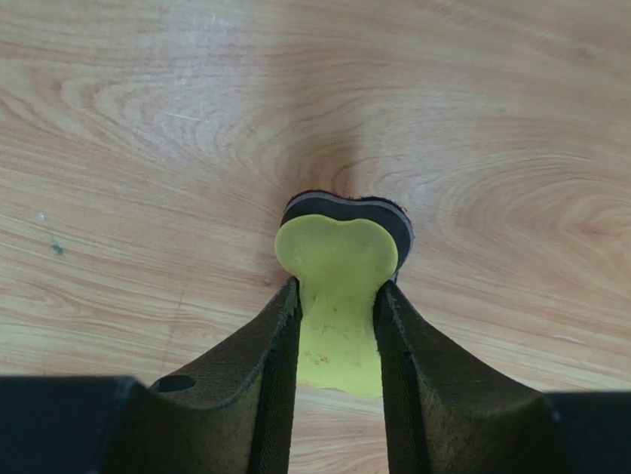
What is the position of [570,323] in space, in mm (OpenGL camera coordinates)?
(117, -40, -218)

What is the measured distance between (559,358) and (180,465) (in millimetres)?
224

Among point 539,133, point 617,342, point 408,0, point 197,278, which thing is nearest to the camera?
point 408,0

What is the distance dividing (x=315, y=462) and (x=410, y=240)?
0.162 metres

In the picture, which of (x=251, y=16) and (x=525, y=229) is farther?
(x=525, y=229)

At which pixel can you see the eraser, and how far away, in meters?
(340, 280), 0.137 meters

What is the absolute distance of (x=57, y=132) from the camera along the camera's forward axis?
17.3 centimetres

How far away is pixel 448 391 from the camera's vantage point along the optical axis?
0.072 meters

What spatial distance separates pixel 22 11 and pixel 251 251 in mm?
109

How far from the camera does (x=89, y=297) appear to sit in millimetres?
203

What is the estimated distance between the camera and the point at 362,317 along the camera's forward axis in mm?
143

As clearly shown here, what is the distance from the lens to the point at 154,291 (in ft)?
0.666

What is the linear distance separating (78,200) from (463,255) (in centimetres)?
15.0

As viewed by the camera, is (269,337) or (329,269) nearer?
(269,337)

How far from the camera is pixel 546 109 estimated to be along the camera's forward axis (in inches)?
6.79

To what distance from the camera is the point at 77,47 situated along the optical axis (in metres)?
0.160

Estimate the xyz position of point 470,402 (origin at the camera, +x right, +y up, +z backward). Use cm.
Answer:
(2.1, -2.3, -6.6)

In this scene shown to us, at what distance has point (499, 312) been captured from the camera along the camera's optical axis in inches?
8.41
